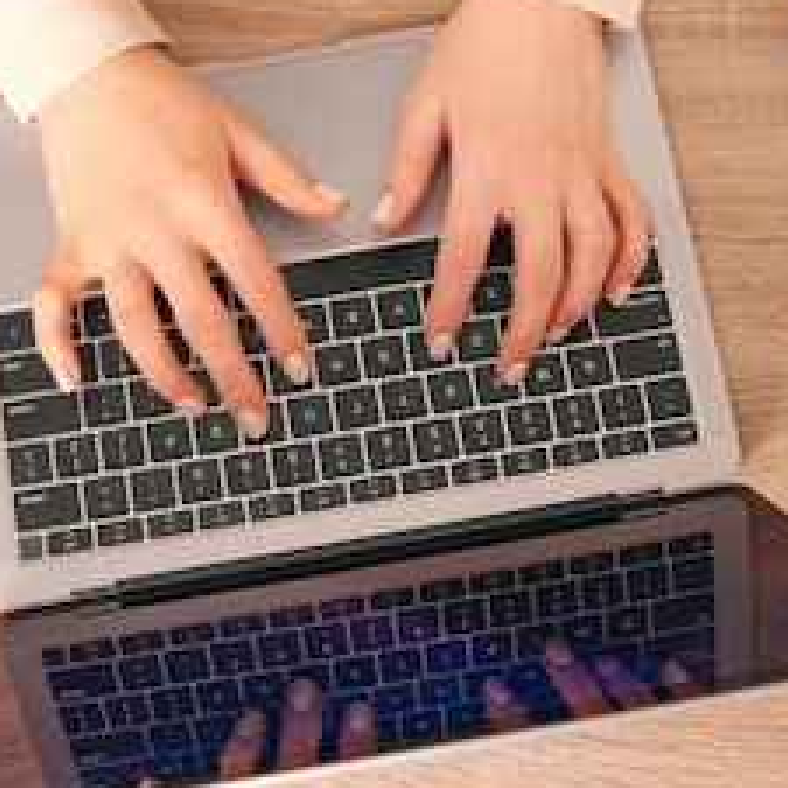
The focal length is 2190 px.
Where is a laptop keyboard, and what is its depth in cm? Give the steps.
Pixel: (334, 418)
Opposite edges: (12, 453), (677, 362)
Span in pixels = sqrt((677 - 12)**2 + (453 - 362)**2) = 671 px
Real span ~ 24.8 cm
Distance from the camera = focal length * real span / span in pixels = 2190 * 24.8 / 671 = 80.9 cm
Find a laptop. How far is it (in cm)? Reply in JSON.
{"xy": [348, 502], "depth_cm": 80.1}
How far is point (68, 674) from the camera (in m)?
0.77
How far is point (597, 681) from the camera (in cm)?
75.2
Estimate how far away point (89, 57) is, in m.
0.83
